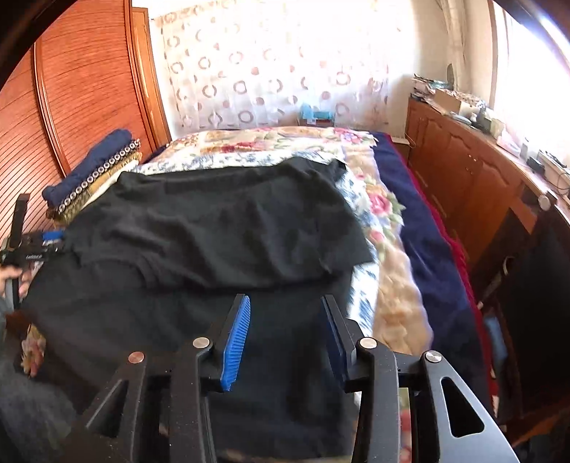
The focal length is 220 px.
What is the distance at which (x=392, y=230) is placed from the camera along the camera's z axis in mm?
674

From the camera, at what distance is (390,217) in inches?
28.66

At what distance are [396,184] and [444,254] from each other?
1.489 feet

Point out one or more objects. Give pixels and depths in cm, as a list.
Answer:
- floral quilt (391, 309): 46.3 cm
- bed (424, 251): 59.4 cm

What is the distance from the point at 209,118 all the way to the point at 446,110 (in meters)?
2.075

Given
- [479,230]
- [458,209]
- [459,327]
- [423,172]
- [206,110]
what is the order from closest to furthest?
1. [459,327]
2. [479,230]
3. [458,209]
4. [423,172]
5. [206,110]

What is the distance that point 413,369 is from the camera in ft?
0.194

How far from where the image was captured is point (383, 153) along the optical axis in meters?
1.187

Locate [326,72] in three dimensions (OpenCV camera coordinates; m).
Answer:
(0.352, -1.386, 1.597)

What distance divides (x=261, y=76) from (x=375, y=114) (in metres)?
1.085

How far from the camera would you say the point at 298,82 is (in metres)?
1.698

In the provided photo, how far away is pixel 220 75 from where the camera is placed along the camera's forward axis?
1.683 m

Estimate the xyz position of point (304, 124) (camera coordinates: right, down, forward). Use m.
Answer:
(0.172, -0.973, 1.908)

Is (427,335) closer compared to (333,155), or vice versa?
(427,335)

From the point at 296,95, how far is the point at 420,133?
3.665ft

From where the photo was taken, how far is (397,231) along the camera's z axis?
2.208 feet

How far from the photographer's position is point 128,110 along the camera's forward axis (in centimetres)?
99.0

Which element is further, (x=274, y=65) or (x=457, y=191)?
(x=274, y=65)
